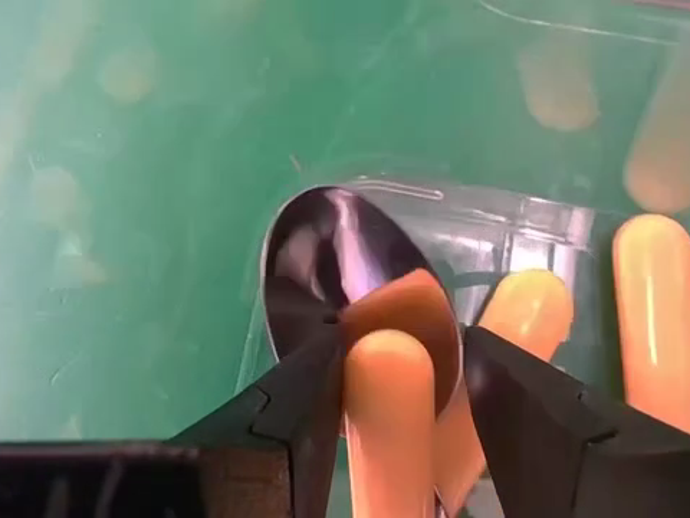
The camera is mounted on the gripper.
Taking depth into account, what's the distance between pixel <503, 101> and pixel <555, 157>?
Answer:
approx 2.0 cm
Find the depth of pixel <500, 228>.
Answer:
It's 11.9 cm away.
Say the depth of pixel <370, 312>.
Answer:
I'd say 10.8 cm.
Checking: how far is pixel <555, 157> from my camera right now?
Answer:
Around 12.0 cm.
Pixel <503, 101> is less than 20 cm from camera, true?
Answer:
yes
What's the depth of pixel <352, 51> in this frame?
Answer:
It's 12.9 cm away.
